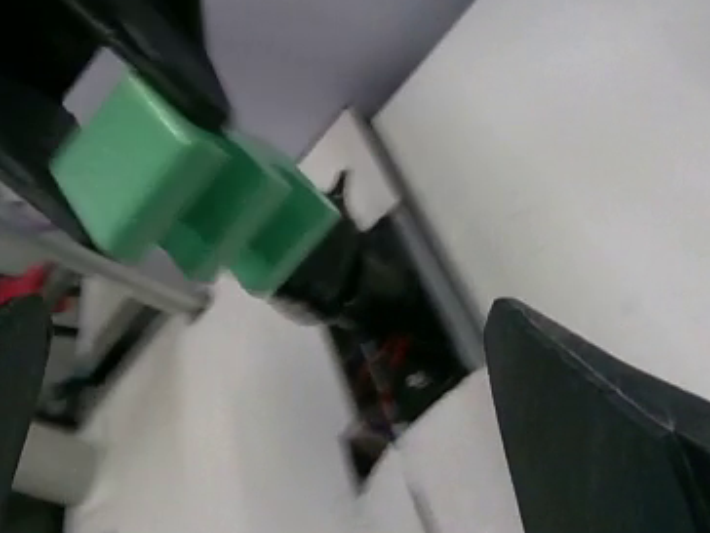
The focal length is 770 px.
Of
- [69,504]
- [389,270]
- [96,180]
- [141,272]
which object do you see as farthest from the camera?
[69,504]

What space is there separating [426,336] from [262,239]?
43.5 centimetres

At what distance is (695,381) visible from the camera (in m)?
0.438

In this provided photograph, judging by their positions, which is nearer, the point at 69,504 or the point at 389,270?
the point at 389,270

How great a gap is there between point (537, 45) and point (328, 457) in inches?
15.79

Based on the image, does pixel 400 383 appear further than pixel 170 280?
No

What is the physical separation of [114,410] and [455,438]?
70.4 cm

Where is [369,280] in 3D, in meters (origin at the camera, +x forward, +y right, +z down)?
(0.554, 0.010, 0.009)

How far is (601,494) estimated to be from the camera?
0.318 ft

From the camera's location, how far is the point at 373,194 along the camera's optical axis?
0.738 metres

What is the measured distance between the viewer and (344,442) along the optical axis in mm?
655

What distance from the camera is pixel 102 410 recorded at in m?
1.148

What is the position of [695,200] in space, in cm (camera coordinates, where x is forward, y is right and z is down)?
(48.5, 20.9, -4.1)

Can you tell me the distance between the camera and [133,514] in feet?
3.006

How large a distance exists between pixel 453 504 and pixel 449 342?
11.7cm

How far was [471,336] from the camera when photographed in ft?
1.905

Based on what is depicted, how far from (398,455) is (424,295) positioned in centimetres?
12.2

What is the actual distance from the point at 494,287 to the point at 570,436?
1.616 feet

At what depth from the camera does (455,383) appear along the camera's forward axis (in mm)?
570

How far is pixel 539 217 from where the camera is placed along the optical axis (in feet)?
1.926

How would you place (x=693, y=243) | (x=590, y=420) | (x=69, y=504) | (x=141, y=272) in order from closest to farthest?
(x=590, y=420) → (x=693, y=243) → (x=141, y=272) → (x=69, y=504)

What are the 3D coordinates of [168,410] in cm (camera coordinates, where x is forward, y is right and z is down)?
(96.3, -23.5, 18.1)

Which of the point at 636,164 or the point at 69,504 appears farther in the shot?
the point at 69,504
